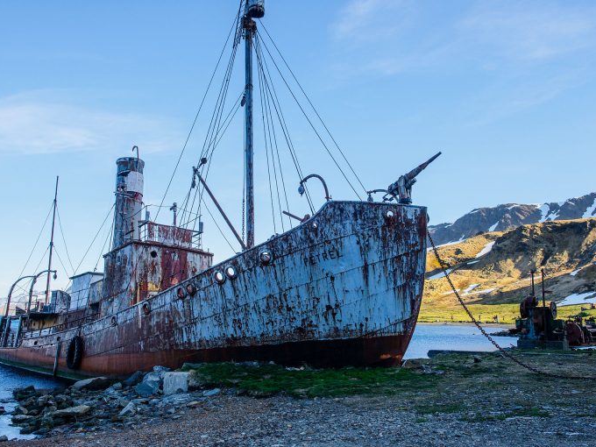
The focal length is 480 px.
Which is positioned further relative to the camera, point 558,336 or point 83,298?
point 83,298

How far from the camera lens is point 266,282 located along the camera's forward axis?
14.7 meters

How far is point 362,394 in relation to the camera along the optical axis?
11.2 m

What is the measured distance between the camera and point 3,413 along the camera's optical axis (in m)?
16.7

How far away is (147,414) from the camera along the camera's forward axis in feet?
37.8

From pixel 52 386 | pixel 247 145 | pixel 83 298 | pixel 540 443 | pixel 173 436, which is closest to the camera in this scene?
pixel 540 443

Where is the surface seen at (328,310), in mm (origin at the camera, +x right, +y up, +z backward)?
(893, -2574, -14150)

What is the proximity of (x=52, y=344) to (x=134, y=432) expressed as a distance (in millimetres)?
20418

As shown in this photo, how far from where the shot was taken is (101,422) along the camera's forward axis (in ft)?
37.7

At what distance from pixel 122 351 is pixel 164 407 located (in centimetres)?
895

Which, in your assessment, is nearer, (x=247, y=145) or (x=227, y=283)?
(x=227, y=283)

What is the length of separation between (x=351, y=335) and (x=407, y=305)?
1.93 meters

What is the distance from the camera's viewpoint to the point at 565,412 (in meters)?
8.31

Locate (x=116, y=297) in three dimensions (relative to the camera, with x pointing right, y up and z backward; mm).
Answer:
(-8145, -3326, -21684)

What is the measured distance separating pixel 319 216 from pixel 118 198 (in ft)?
48.5

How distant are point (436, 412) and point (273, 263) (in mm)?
6965

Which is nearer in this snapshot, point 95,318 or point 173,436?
point 173,436

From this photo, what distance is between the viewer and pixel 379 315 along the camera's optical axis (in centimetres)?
1419

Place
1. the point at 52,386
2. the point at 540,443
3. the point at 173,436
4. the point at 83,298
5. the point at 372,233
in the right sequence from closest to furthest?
the point at 540,443
the point at 173,436
the point at 372,233
the point at 52,386
the point at 83,298

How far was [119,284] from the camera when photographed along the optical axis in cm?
2159

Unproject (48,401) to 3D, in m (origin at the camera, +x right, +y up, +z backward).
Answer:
(-8.19, -5.87, -15.93)

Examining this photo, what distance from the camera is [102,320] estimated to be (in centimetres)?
2173

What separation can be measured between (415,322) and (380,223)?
3162 mm
